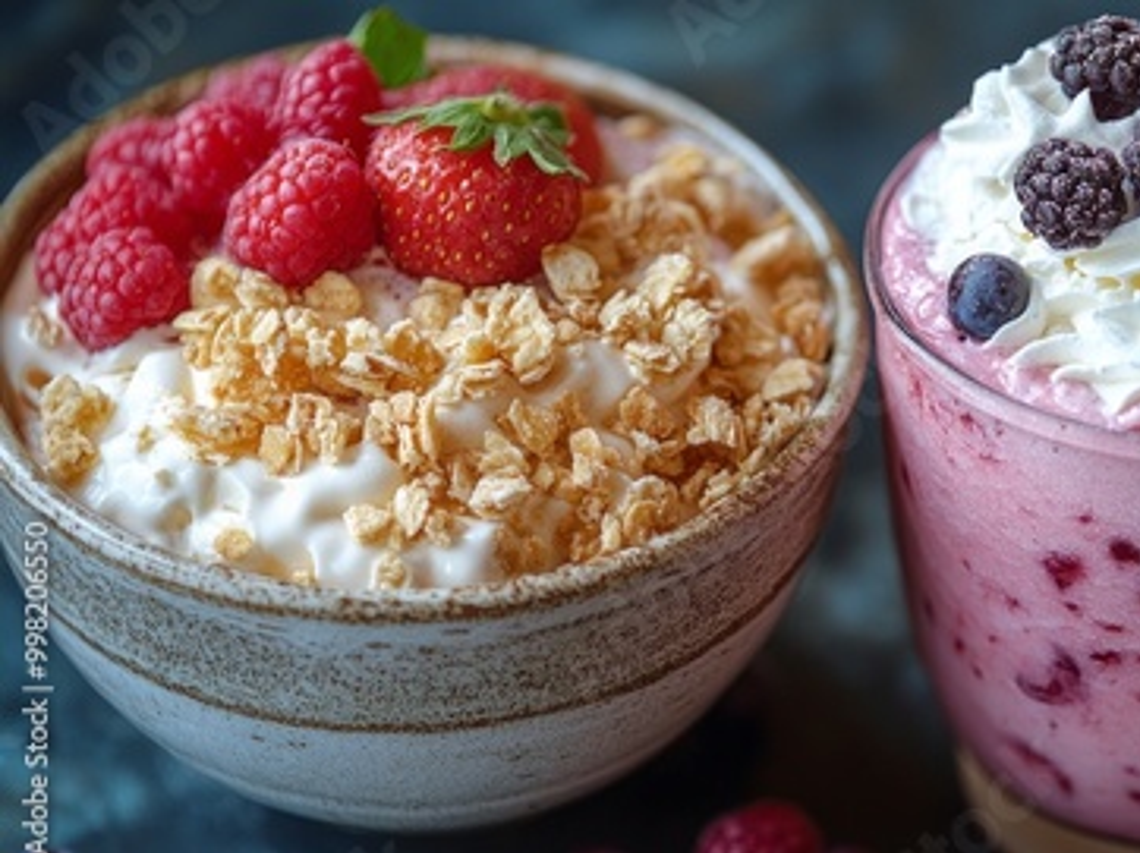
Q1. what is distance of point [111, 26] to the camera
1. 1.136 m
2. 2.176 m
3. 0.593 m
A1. 3.

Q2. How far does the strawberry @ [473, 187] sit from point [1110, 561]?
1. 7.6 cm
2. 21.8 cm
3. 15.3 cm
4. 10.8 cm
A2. 4.

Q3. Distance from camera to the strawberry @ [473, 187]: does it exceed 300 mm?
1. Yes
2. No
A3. 1.

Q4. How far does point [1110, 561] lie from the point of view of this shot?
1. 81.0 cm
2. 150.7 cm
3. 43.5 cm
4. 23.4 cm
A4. 3.

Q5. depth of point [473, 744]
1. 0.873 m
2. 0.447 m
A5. 2.

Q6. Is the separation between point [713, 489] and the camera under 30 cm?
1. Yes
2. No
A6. 2.

